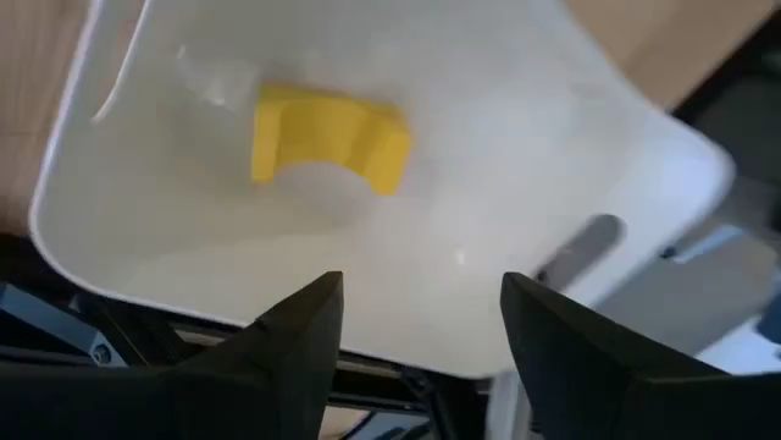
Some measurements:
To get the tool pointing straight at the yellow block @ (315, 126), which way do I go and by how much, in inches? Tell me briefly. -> Roughly 1.8 inches left and 1.4 inches up.
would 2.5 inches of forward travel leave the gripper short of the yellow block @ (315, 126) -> Yep.
